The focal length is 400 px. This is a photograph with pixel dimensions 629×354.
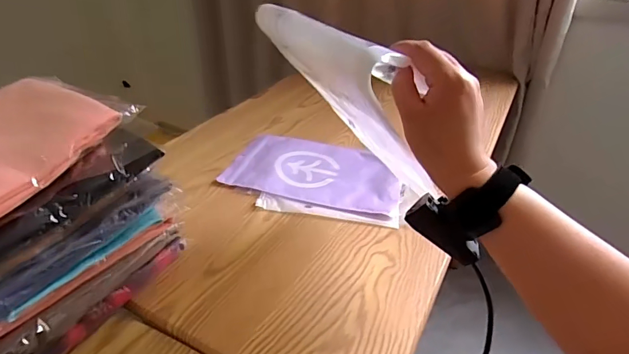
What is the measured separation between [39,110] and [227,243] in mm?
289

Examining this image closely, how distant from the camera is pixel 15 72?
112.0 cm

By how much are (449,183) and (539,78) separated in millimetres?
1070

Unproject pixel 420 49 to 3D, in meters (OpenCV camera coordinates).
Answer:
(0.084, -0.101, 0.320)

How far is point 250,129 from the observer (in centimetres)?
89.6

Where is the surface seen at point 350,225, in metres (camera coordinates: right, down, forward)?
(0.057, 0.077, 0.632)

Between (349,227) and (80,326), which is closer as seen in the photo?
(80,326)

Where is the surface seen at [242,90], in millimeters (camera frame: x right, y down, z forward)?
(-316, -376, 1762)

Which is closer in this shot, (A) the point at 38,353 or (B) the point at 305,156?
(A) the point at 38,353

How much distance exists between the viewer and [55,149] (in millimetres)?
393

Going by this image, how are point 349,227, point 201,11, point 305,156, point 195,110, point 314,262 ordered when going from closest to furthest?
point 314,262, point 349,227, point 305,156, point 201,11, point 195,110

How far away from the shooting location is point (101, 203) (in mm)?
441

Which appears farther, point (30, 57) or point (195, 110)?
point (195, 110)

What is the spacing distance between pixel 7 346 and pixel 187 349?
168 millimetres

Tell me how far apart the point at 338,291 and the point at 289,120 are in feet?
1.672

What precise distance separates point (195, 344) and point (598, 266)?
0.400 meters

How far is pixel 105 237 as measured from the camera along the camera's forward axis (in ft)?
1.434

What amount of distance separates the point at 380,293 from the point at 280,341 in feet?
0.470

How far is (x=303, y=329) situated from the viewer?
0.478 metres

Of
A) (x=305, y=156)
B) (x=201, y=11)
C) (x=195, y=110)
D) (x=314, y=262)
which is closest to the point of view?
(x=314, y=262)

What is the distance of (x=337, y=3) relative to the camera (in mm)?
1337

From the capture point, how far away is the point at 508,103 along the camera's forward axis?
105.9cm

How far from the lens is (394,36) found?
131.6cm
